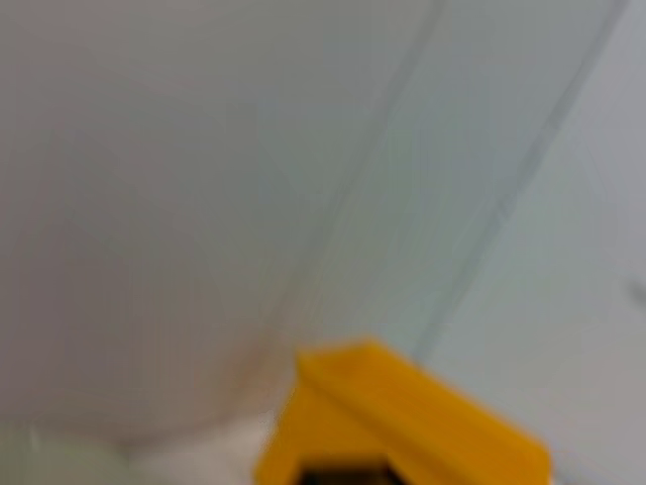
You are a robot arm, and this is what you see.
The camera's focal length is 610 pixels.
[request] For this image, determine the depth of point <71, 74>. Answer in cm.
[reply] 28.9 cm
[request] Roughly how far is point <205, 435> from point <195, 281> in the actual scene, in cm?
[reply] 16.8 cm
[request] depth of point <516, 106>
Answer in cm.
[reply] 70.4 cm
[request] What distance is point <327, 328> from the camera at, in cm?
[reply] 62.4 cm
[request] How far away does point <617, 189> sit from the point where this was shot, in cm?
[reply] 77.5 cm
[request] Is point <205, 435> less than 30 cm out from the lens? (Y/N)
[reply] N
